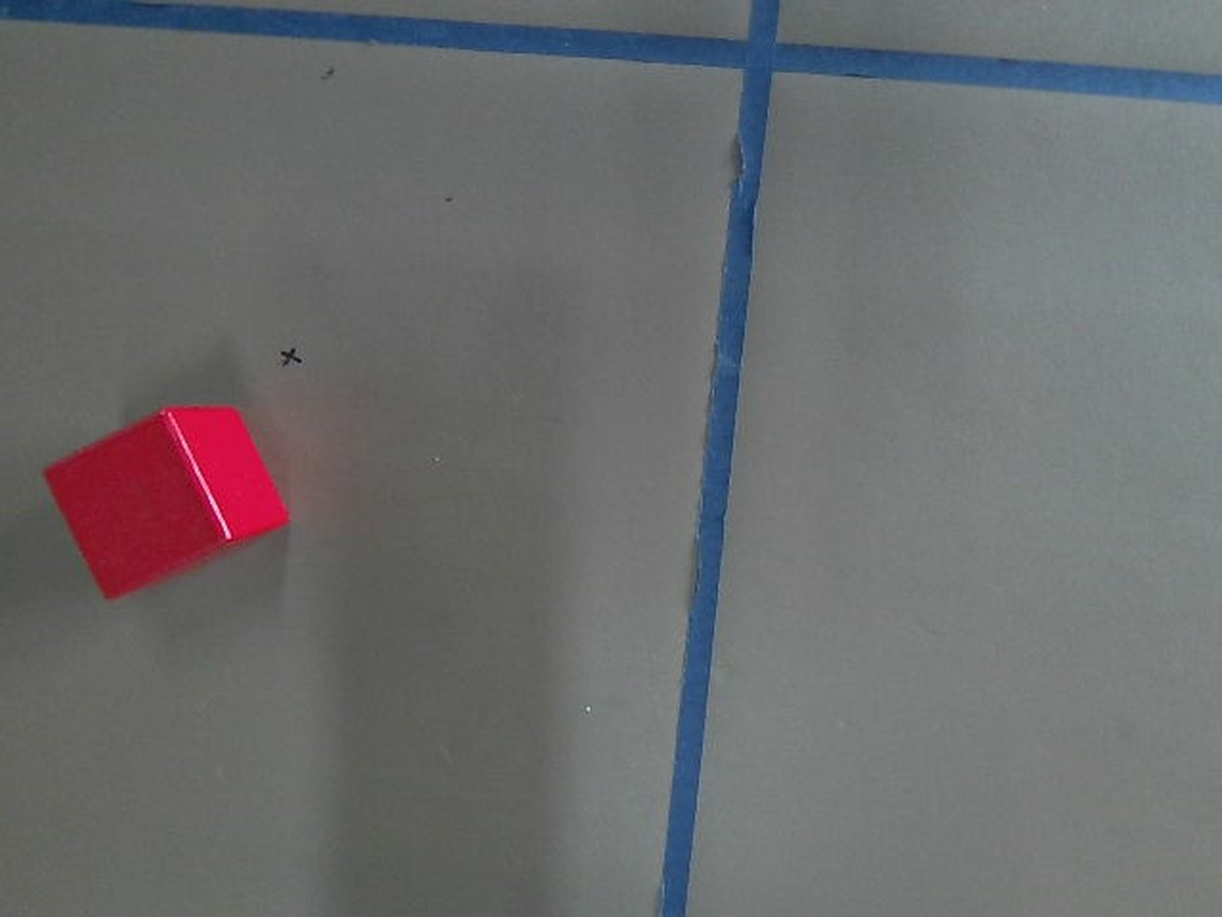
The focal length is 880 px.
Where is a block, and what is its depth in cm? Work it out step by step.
Location: (176, 488)
Edge pixels: (133, 426), (197, 560)
Size in pixels = √((197 - 133)² + (560 - 426)²) = 148 px
Physical size ≈ 4.9 cm
Depth = focal length × physical size / size in pixels = 880 × 4.9 / 148 = 29.1 cm
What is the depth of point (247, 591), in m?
0.34
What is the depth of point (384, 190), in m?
0.33
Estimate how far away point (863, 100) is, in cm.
31.4
